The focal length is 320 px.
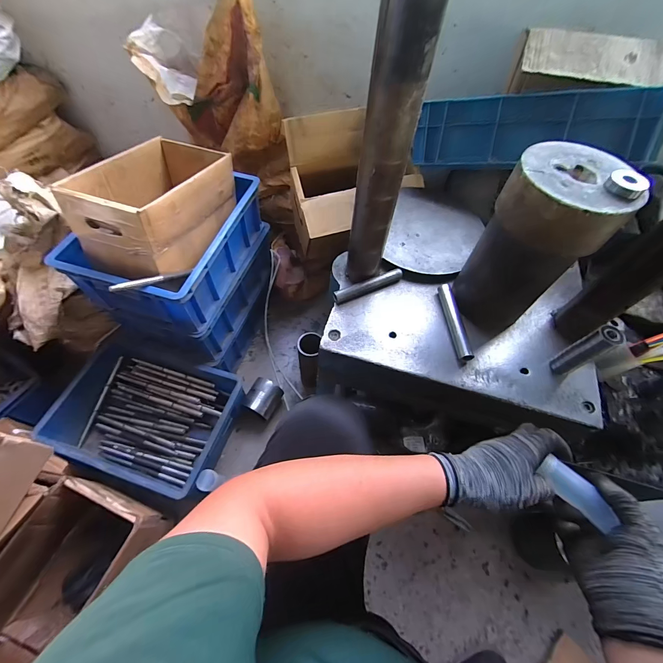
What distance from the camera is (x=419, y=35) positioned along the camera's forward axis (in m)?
0.31

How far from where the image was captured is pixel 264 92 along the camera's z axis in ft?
2.75

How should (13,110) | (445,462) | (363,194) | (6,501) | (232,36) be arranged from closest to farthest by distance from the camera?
(445,462) < (363,194) < (6,501) < (232,36) < (13,110)

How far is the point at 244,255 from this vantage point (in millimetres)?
851

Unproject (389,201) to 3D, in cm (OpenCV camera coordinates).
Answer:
(8.7, -19.2, 47.1)

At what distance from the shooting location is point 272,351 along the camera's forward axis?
3.417ft

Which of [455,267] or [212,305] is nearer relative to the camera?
[455,267]

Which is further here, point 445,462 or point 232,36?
point 232,36

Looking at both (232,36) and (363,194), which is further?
(232,36)

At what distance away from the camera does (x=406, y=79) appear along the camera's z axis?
0.34 meters

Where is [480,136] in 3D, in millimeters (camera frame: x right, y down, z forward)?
(302, -395, 644)

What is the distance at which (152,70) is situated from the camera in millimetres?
805

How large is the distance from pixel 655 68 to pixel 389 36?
0.59 meters

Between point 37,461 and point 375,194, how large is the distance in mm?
753

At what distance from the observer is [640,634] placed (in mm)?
297

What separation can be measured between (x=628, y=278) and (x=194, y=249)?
2.623 ft

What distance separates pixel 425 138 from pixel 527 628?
43.10 inches

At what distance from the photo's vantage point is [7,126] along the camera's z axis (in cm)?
100.8

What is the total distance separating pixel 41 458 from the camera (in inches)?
23.20

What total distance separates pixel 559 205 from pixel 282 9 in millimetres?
882

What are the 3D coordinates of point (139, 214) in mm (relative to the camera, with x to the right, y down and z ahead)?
(-332, -203, 550)

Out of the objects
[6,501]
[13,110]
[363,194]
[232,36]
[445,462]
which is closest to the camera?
[445,462]

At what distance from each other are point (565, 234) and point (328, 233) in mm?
483
